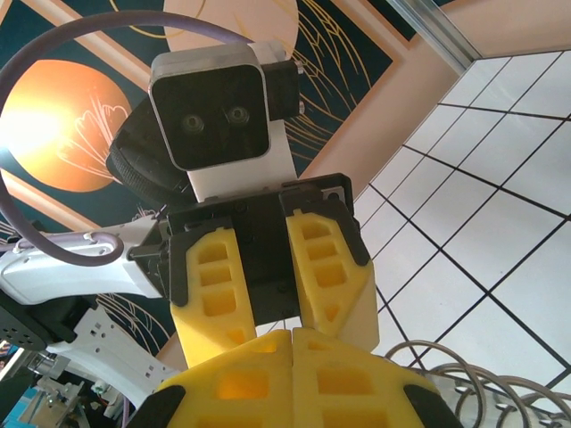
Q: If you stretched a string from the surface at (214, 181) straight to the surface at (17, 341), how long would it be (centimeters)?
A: 36.6
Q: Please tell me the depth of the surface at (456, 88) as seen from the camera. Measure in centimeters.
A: 65.3
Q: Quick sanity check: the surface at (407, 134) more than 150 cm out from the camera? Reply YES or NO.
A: NO
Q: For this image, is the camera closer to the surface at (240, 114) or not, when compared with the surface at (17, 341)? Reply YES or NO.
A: YES
